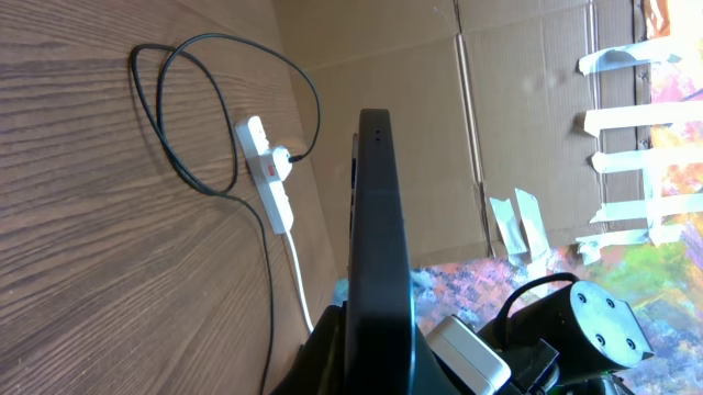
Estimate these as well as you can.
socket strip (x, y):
269,175
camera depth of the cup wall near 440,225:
No cup wall visible.
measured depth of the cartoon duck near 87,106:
Not in frame.
